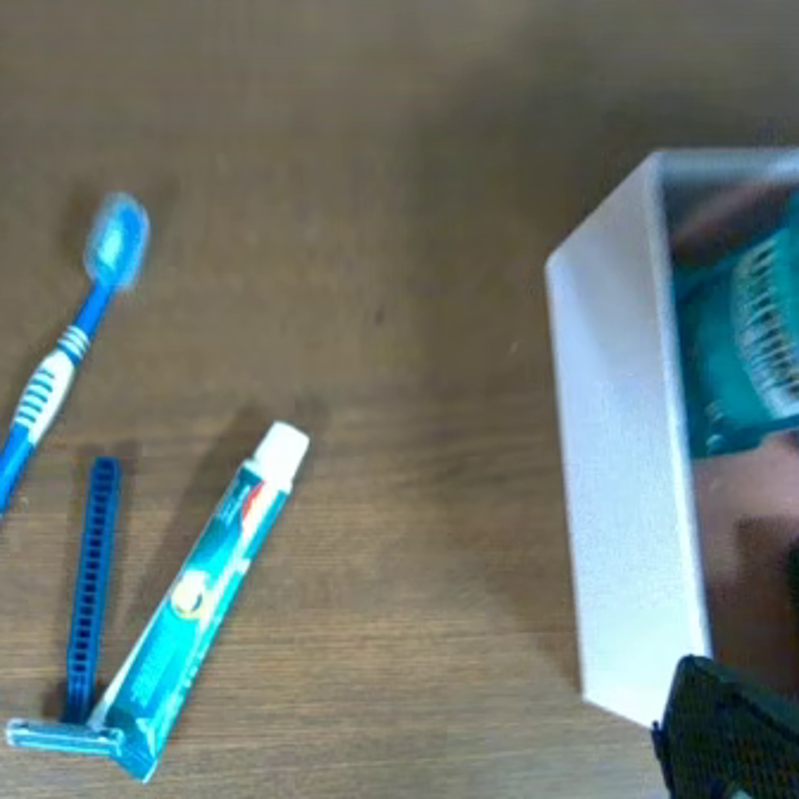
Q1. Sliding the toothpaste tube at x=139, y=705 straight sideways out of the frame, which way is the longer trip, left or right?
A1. right

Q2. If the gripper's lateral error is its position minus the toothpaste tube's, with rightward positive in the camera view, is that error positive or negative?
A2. positive

